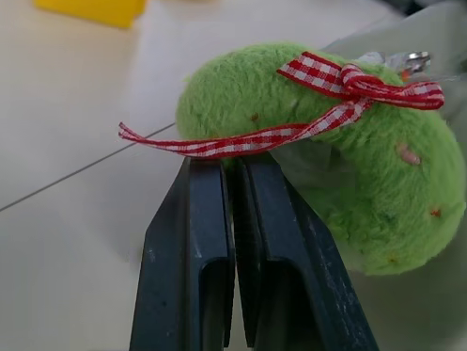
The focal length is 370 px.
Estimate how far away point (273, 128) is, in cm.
8.3
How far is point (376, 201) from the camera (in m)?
0.084
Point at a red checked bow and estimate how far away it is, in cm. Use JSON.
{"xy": [312, 71], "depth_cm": 8.4}
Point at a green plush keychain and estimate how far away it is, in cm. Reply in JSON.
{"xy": [384, 183], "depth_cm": 8.3}
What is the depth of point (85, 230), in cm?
21.9
